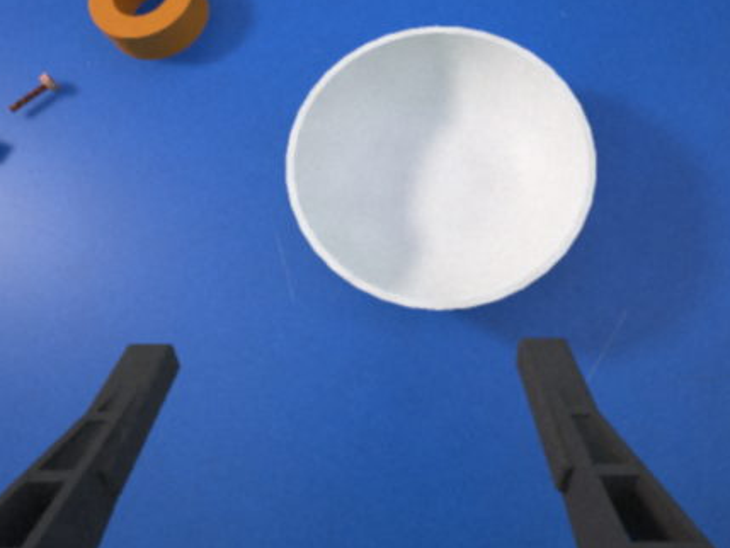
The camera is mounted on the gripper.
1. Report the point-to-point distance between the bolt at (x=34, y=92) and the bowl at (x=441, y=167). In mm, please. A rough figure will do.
About 224 mm.
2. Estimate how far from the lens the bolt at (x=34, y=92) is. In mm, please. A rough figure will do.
About 257 mm.
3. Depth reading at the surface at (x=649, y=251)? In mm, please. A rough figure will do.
About 211 mm.
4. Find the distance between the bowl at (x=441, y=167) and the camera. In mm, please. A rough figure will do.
About 225 mm.
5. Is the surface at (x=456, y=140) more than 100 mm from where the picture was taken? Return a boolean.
True
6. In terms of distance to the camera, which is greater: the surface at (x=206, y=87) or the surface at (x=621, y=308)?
The surface at (x=206, y=87).
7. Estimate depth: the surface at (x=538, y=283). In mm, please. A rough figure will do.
About 214 mm.
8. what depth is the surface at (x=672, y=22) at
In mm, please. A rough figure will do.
About 230 mm.
